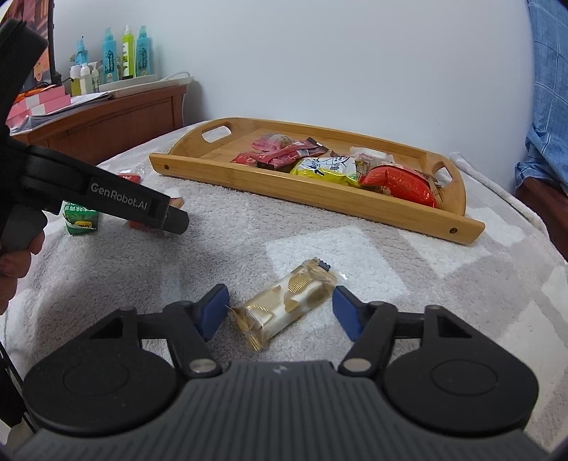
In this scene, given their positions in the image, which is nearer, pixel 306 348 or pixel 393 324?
pixel 393 324

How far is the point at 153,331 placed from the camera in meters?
0.078

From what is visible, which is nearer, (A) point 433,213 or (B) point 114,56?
(A) point 433,213

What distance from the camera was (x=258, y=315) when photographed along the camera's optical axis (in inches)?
5.56

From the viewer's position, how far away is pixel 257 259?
196 millimetres

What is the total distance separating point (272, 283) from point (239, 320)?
0.136 ft

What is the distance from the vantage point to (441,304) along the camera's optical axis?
161mm

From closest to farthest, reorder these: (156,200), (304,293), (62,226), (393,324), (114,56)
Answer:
(393,324), (156,200), (304,293), (62,226), (114,56)

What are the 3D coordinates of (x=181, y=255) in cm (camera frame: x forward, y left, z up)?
(19.7, 7.8, -2.3)

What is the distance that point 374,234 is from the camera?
22.3cm

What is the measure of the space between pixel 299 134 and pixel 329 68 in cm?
26.7

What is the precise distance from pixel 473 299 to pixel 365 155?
0.747 ft

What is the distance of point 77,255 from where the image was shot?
190 mm

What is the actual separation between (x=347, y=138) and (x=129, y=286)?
15.77 inches

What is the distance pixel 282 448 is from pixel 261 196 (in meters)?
0.246

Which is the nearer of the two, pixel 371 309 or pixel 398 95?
pixel 371 309

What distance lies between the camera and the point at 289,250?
0.206 m

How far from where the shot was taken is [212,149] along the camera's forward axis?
360 mm

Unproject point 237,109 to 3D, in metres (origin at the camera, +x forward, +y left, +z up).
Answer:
(0.708, 0.125, 0.337)

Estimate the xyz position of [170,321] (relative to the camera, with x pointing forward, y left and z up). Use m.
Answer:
(0.080, 0.037, -0.032)

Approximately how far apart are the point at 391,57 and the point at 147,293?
2.168 ft

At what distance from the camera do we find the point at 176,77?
0.661m

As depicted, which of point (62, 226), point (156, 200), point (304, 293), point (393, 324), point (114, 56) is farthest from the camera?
point (114, 56)
